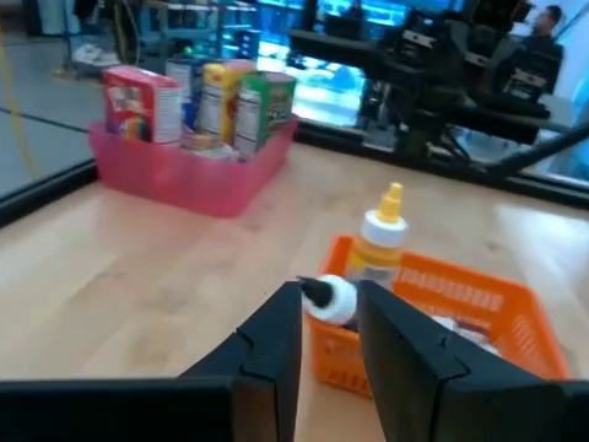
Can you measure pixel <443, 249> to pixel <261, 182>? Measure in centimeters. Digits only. 22.8
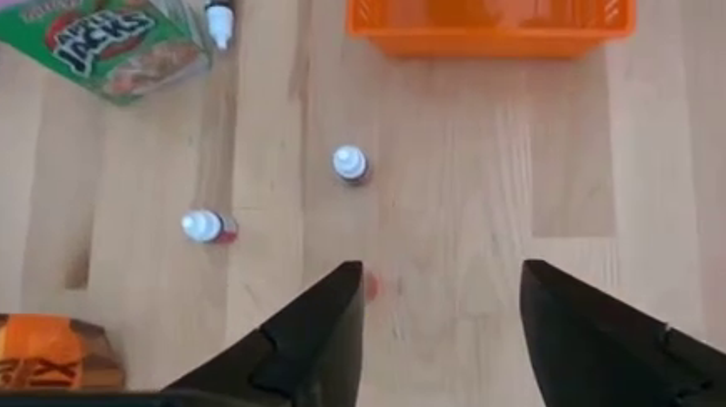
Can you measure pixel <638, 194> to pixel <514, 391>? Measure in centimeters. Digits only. 13.6
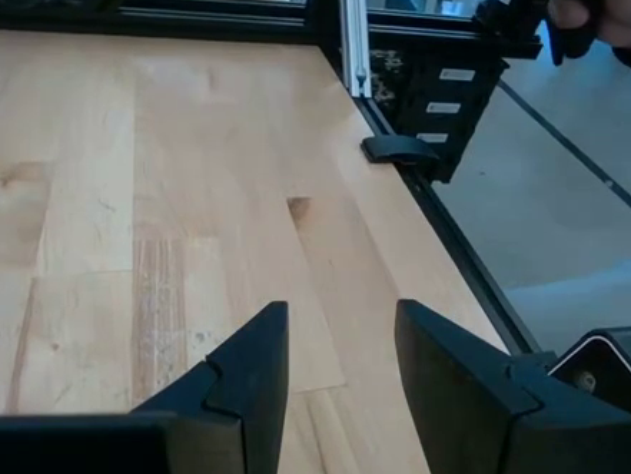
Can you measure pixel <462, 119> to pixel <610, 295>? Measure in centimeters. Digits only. 29.7
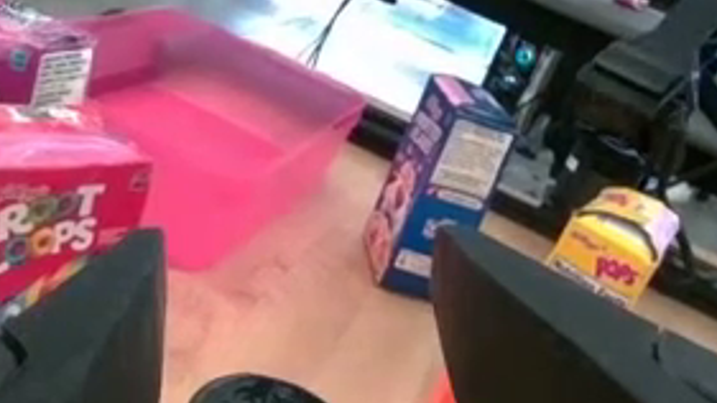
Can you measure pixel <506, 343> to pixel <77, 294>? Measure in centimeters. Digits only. 4.4
